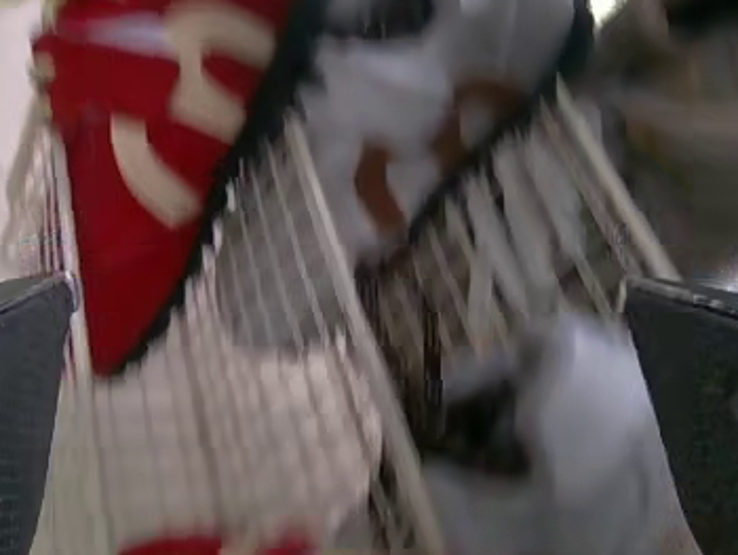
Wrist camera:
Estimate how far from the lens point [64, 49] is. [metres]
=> 0.211
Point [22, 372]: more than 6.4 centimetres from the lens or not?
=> Yes
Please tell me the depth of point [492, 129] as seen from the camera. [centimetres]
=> 24.8
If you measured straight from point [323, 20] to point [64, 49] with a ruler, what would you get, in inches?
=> 2.8
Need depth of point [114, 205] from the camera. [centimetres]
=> 22.7
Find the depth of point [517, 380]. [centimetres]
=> 16.9
